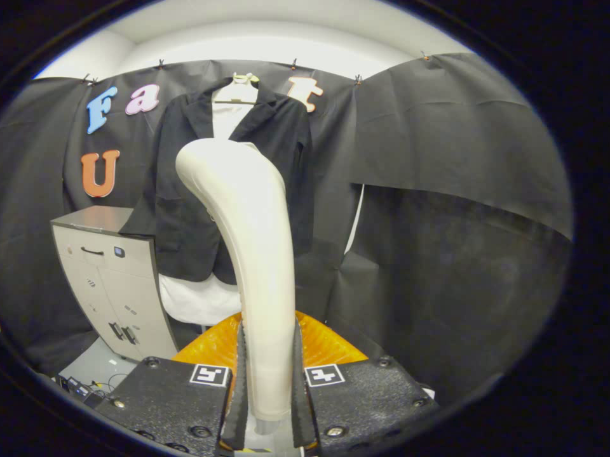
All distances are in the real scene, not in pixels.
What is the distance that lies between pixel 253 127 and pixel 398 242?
72.3cm

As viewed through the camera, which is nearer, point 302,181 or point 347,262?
point 302,181

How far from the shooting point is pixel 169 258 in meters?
0.440

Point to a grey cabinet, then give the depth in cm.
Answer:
[115, 279], 44.4 cm

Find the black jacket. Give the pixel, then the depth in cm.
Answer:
(178, 190), 42.8 cm

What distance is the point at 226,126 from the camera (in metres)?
0.450

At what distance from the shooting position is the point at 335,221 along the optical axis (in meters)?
1.080

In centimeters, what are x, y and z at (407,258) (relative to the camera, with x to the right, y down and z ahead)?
(41.9, 13.5, 74.3)

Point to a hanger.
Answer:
[242, 86]

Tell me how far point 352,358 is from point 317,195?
1.010 m

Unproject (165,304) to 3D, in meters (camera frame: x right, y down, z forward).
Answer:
(-0.400, 0.263, 0.457)

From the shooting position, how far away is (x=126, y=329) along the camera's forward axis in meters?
0.513

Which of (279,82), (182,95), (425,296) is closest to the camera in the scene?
(182,95)

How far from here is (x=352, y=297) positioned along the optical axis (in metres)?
1.017

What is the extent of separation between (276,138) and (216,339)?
522 mm

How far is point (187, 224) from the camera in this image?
0.448 m

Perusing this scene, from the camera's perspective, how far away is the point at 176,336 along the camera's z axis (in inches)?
25.89

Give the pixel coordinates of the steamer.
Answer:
[248, 254]

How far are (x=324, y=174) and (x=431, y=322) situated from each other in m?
0.938

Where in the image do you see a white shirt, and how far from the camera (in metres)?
(190, 298), 0.471 metres

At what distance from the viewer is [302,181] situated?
1.851ft

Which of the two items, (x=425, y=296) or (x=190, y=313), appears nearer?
(x=190, y=313)
